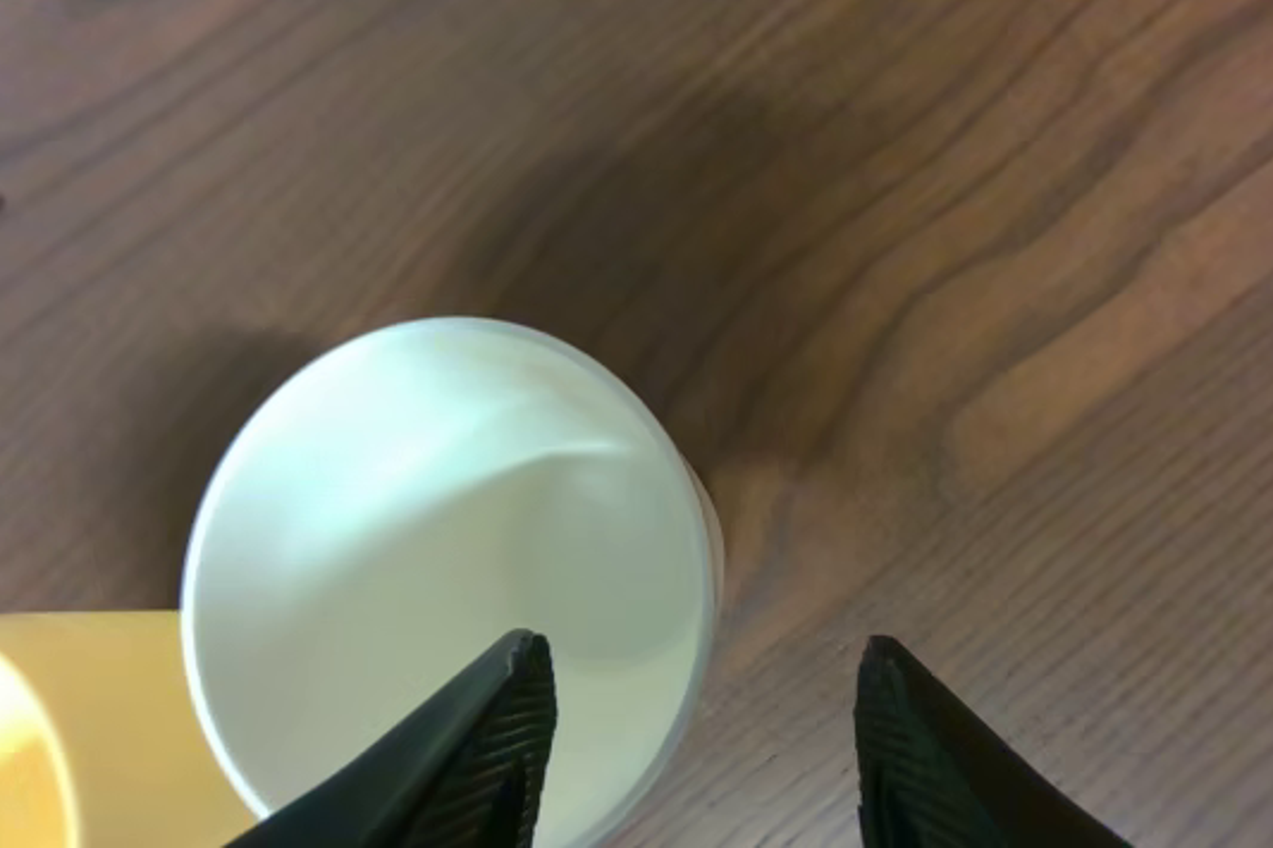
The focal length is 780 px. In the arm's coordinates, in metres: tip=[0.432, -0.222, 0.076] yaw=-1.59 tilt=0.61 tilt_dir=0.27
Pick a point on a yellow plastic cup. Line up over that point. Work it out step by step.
Yellow plastic cup: pixel (77, 767)
Where the gripper would land: (765, 623)
Error right in the picture: about -0.093 m
Error up in the picture: about -0.015 m
Picture right, in the arm's axes = (cos(yaw), sin(yaw)) = (cos(-1.59), sin(-1.59)) = (-0.019, -1.000)
Picture up, in the arm's axes = (-sin(yaw), cos(yaw)) = (1.000, -0.019)
Move = error right * picture right + error up * picture up = -0.093 * (-0.019, -1.000) + (-0.015) * (1.000, -0.019) = (-0.013, 0.093) m
Goal = tip + move = (0.432, -0.222) + (-0.013, 0.093) = (0.419, -0.129) m
Length of the move = sqrt((-0.013)^2 + 0.093^2) = 0.094 m
Already lined up (within 0.02 m)? 0.094 >= 0.02, so no
